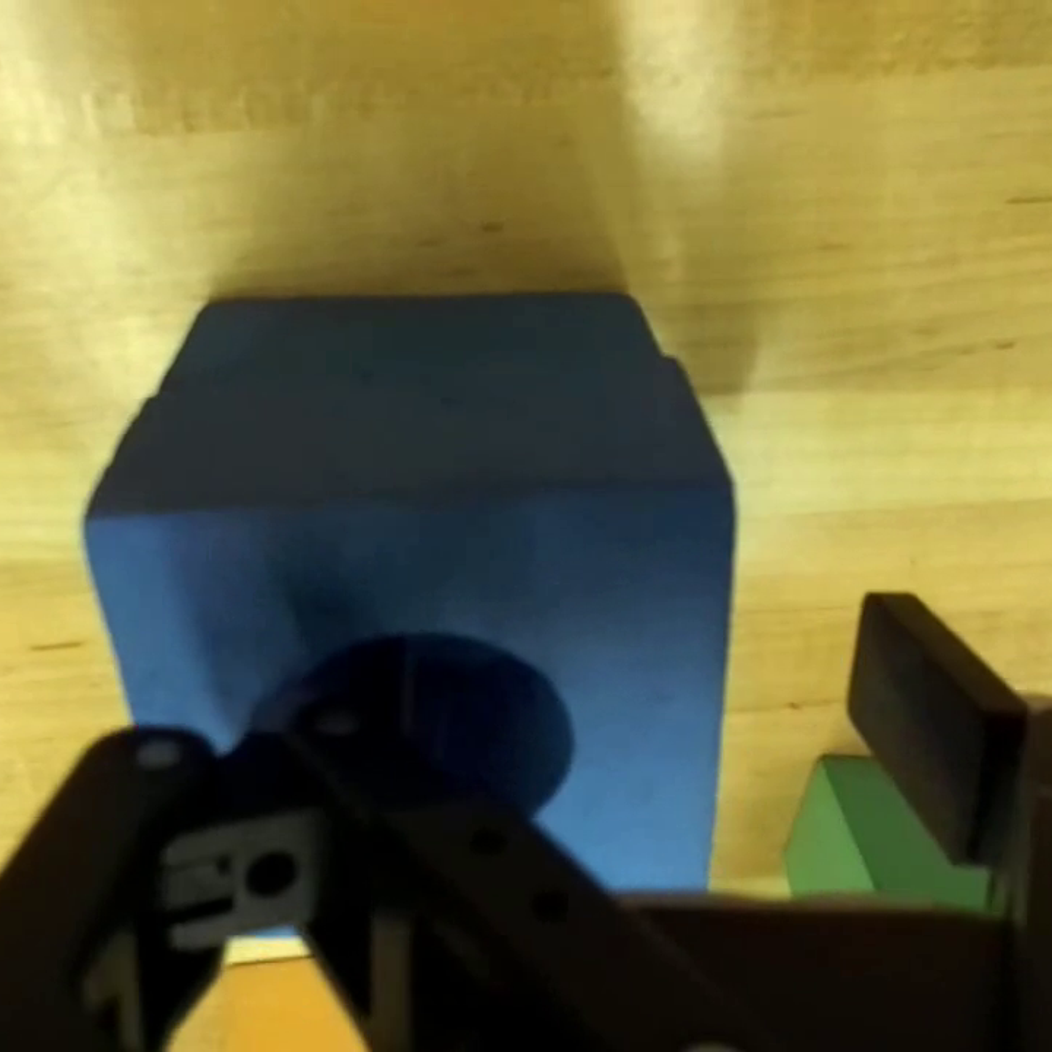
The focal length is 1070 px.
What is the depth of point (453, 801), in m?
0.098
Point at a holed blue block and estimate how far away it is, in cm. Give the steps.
Pixel: (414, 487)
Opposite edges: (88, 550), (729, 600)
Apparent size = √((729 - 88)² + (600 - 550)²) = 643 px
True size ≈ 7.5 cm
Distance from the camera = focal length × true size / apparent size = 1070 × 7.5 / 643 = 12.5 cm
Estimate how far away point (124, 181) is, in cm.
17.1
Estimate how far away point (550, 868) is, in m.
0.089
